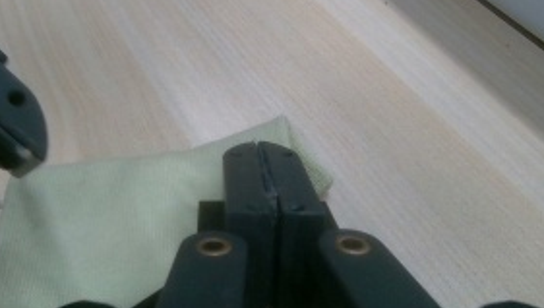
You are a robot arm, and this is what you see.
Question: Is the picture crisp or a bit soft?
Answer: a bit soft and grainy

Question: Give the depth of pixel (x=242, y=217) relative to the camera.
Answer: Around 73 mm.

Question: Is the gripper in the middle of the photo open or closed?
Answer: closed

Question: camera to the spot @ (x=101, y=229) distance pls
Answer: Around 122 mm.

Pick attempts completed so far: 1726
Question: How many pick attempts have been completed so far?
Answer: So far, 1726 pick attempts have been completed.

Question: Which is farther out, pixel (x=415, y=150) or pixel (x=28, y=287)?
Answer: Pixel (x=415, y=150).

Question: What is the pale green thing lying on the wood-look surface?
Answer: a piece of cloth

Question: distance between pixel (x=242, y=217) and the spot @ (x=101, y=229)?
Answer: Around 68 mm.

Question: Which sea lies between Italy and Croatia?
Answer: The Adriatic Sea lies between Italy and Croatia.

